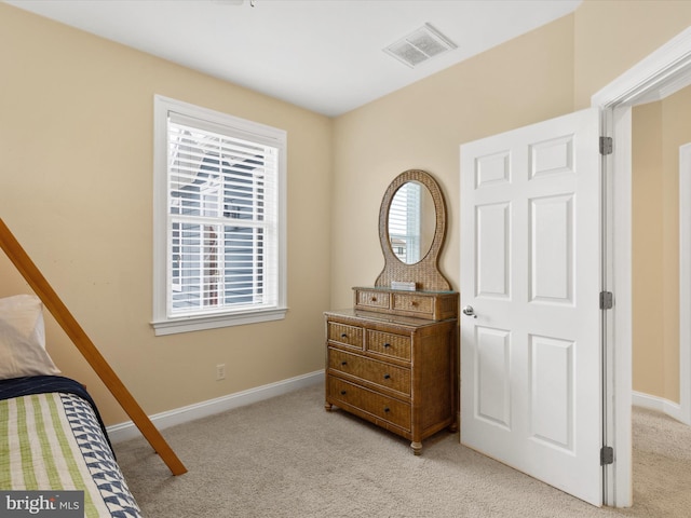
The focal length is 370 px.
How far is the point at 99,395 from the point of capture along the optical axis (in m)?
2.54

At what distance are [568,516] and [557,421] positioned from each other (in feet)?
1.45

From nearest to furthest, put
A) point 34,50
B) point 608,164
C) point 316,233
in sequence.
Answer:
point 608,164 < point 34,50 < point 316,233

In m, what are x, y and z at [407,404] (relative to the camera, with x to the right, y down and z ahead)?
(0.42, 0.97, 2.49)

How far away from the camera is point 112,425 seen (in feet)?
8.50

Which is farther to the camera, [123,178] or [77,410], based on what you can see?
[123,178]

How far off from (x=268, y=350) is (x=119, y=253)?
1.50 meters

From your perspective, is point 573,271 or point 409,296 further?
point 409,296

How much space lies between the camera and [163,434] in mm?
2727

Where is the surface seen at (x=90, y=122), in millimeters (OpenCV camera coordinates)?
(-1726, -923, 2512)

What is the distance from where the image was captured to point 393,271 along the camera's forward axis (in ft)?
10.8

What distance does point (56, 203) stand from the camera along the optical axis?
239 cm

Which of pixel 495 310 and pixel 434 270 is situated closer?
pixel 495 310

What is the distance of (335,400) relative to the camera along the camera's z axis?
306 cm

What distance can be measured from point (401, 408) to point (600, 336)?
1284 millimetres

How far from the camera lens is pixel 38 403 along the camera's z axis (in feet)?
5.02

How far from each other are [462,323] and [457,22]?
1971 millimetres

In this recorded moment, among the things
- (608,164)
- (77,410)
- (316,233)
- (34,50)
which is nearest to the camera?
(77,410)

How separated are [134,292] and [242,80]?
193 centimetres

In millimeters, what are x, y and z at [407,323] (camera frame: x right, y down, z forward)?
(436, 451, 2609)

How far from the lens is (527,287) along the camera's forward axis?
220 centimetres

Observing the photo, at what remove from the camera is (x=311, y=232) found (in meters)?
3.81

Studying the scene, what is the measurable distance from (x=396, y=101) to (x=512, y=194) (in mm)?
1577
